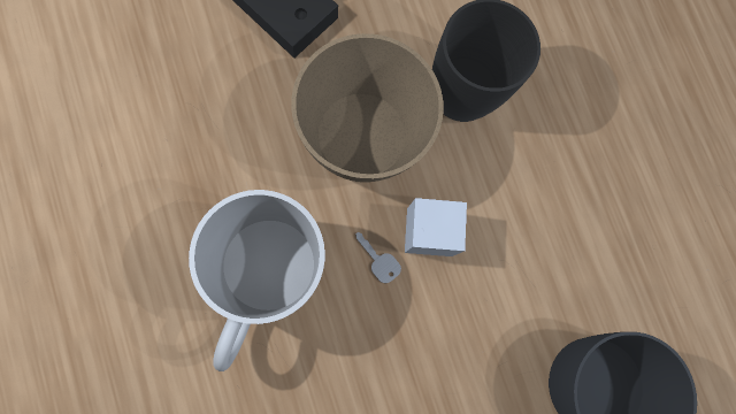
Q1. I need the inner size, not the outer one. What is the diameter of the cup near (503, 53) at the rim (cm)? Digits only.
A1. 6.4

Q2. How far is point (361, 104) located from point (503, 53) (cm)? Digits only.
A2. 11.9

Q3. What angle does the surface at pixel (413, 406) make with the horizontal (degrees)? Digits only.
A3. 0

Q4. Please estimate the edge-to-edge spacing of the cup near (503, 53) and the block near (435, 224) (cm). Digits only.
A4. 7.0

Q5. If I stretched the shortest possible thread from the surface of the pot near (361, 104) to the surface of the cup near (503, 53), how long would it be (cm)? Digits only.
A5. 0.7

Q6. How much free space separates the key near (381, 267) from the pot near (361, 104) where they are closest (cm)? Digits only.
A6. 4.0

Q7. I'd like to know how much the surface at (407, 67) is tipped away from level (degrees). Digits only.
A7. 81

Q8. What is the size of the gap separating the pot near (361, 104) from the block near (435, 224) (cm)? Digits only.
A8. 2.1

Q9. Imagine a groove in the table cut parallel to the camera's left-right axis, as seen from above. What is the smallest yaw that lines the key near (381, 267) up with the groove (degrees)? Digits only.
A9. 50

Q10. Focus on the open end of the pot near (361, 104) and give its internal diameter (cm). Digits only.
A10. 9.9

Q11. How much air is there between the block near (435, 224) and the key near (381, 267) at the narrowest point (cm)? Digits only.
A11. 0.9

